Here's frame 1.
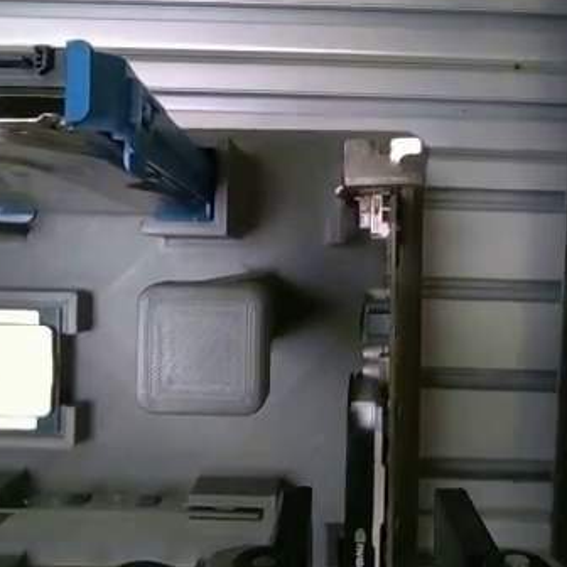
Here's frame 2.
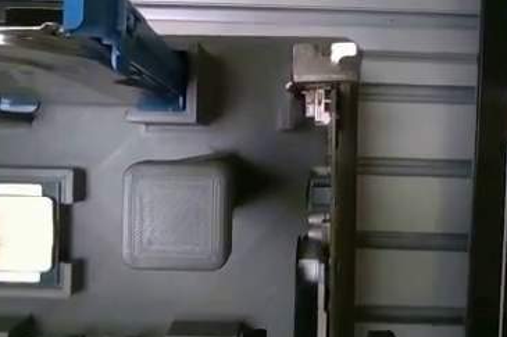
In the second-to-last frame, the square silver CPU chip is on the left.
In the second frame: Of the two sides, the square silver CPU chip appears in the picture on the left.
